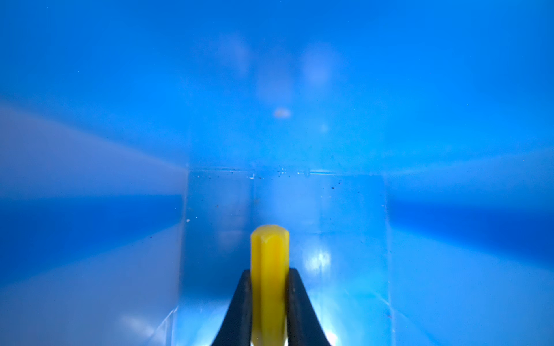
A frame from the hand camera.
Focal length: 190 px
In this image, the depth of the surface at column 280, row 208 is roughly 12.0 centimetres.
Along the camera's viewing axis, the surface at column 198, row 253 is 11.5 centimetres out.
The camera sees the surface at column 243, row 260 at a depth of 11.6 centimetres.
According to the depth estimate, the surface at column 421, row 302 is 9.8 centimetres from the camera.
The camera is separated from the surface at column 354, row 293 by 11.7 centimetres.
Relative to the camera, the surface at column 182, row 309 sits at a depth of 11.2 centimetres.
